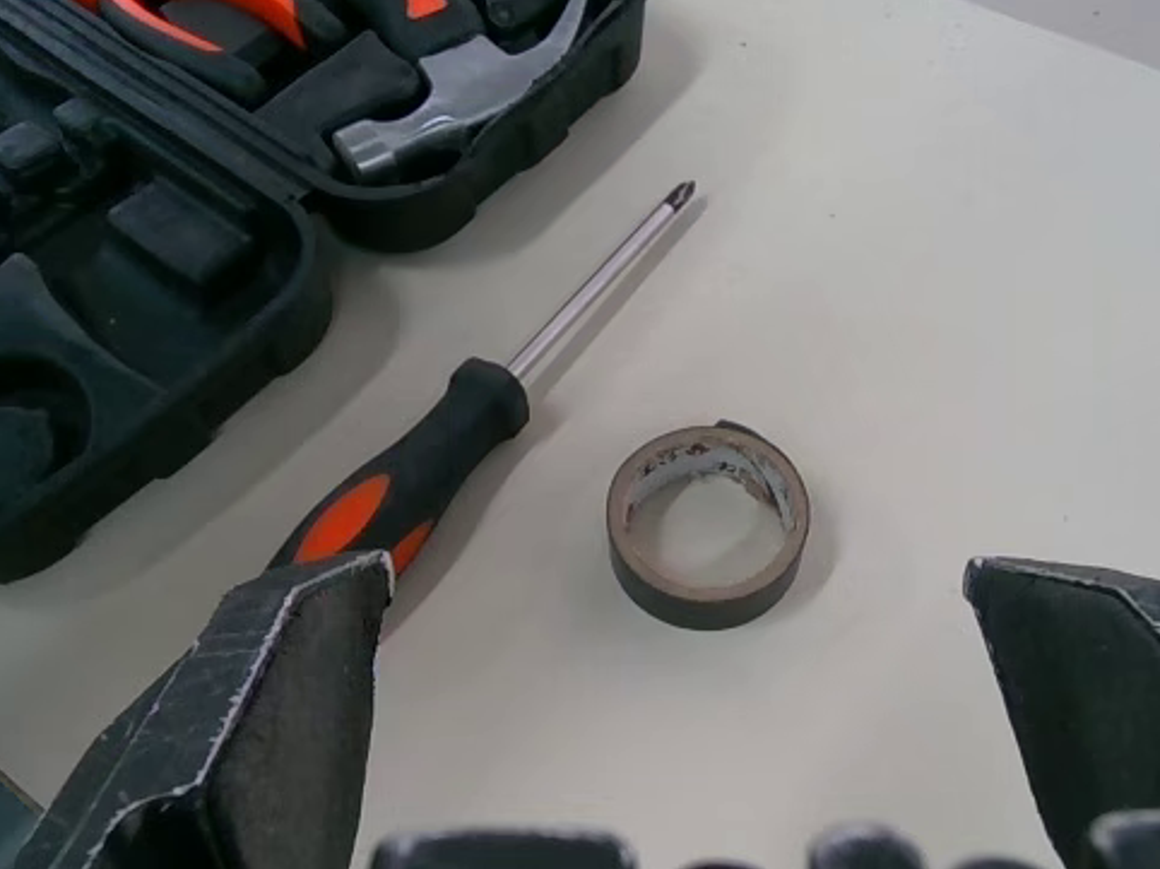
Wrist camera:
Do you know how wide the tape roll is (cm)?
Answer: roughly 4.8cm
Please give distance of the orange tester screwdriver @ (386, 506) from the tape roll @ (713, 451). In cm, please.
Answer: roughly 8.2cm
